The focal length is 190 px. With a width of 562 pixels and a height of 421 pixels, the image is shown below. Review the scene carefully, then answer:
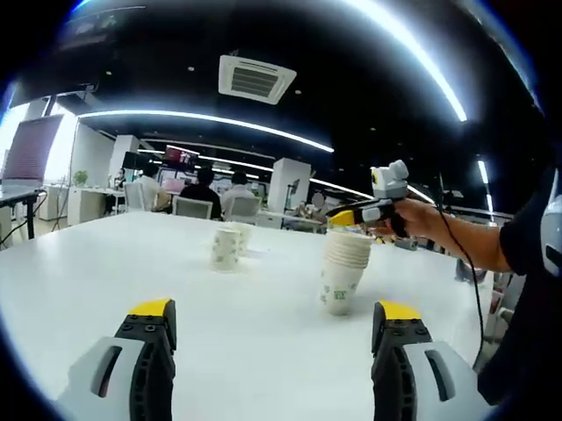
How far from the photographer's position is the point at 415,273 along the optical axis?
0.517 meters

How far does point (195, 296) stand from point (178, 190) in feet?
9.503

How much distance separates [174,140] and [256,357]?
682.9 centimetres

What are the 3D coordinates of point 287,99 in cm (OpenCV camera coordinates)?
(14.2, -198.7, 258.4)

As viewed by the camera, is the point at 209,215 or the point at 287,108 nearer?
the point at 209,215

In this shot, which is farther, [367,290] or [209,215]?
[209,215]

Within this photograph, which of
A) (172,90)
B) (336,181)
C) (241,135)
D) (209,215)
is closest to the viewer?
(209,215)

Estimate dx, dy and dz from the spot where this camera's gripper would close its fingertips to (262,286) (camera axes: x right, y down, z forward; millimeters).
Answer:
(-26, 68, 196)

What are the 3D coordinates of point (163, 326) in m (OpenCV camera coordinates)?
(-0.056, 0.052, 0.067)

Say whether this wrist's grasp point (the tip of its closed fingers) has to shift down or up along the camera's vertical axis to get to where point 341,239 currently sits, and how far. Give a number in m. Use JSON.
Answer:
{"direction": "up", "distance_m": 0.026}

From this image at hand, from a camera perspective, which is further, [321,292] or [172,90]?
[172,90]

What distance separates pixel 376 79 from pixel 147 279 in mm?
2709

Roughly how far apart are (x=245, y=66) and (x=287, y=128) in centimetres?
213.5

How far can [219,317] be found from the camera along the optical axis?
0.199 metres

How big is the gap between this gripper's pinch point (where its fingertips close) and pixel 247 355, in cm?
8.7

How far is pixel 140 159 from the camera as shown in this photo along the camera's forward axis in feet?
9.690

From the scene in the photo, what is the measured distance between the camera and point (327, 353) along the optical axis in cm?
15.9

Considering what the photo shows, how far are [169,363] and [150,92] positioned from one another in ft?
13.378

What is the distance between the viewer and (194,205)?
1.867m

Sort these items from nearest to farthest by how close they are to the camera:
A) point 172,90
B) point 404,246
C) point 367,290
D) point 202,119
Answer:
1. point 367,290
2. point 404,246
3. point 172,90
4. point 202,119

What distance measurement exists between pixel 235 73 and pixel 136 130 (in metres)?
4.921

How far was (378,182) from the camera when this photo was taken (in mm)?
330

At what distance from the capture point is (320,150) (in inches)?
177.73

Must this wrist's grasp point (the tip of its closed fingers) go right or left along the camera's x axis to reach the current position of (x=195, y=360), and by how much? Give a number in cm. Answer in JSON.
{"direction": "left", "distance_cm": 7.2}

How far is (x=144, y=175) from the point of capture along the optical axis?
1.765 meters

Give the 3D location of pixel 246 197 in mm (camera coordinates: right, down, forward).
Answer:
(-436, -308, 2459)

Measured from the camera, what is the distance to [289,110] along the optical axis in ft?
9.646
